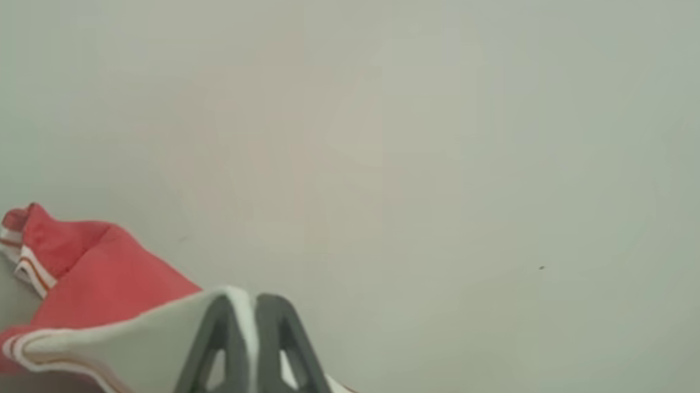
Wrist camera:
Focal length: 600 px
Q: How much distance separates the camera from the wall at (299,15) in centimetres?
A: 48.0
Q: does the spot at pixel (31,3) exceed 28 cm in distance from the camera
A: Yep
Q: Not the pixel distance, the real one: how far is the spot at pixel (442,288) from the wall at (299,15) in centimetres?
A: 35.2
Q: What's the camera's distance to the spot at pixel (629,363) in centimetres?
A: 91.3
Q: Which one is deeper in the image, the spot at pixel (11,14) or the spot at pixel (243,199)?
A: spot at pixel (243,199)
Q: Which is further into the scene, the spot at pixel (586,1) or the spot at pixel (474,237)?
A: spot at pixel (474,237)
